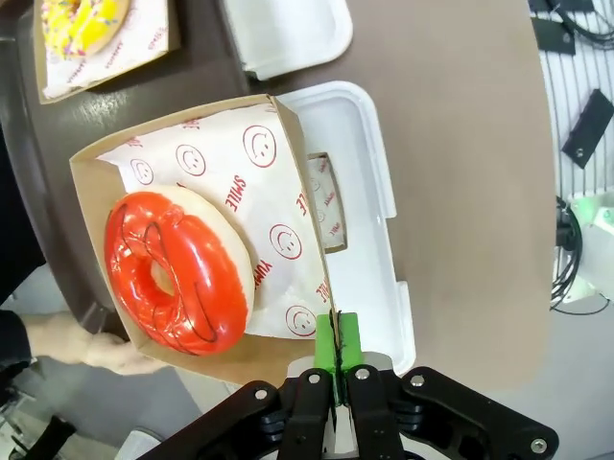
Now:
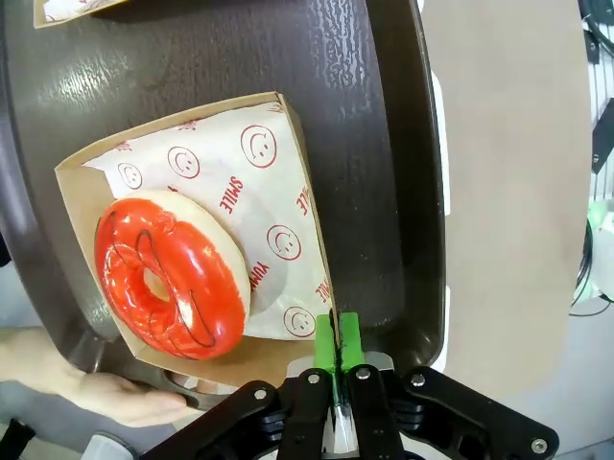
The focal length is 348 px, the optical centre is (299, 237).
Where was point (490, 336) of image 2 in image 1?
[465, 335]
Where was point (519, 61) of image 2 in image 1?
[466, 64]
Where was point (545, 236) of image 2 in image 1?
[514, 235]
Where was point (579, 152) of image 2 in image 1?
[548, 148]
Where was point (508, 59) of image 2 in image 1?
[453, 64]
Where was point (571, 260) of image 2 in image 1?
[549, 258]
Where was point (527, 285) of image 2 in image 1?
[499, 284]
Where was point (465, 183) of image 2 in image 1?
[415, 189]
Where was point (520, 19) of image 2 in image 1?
[465, 21]
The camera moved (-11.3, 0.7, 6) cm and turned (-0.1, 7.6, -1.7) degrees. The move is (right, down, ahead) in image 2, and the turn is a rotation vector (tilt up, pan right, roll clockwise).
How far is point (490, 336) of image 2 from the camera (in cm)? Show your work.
In image 1: (465, 335)
Lens distortion: too large to triangulate
Depth by eye: about 50.2 cm
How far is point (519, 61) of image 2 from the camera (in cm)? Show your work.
In image 1: (466, 64)
Lens distortion: too large to triangulate
Depth by eye: about 35.0 cm
